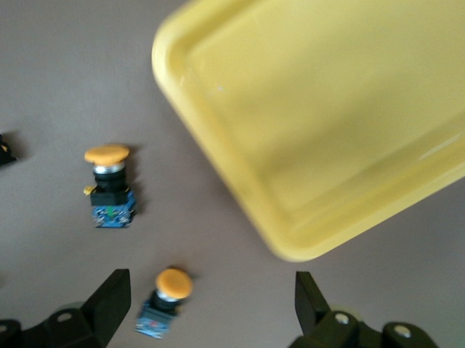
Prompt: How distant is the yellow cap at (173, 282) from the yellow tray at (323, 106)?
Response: 25 cm

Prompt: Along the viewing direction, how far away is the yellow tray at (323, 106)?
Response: 28 cm

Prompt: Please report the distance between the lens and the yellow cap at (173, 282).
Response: 32 cm

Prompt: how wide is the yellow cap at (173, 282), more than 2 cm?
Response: yes

